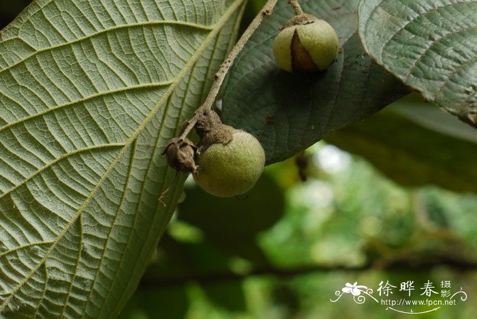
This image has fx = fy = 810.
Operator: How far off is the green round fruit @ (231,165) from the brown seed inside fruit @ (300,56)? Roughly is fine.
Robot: approx 1 inch
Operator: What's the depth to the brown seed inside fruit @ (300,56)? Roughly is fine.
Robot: Approximately 6 inches.
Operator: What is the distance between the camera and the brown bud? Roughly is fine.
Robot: Estimated at 6 inches.
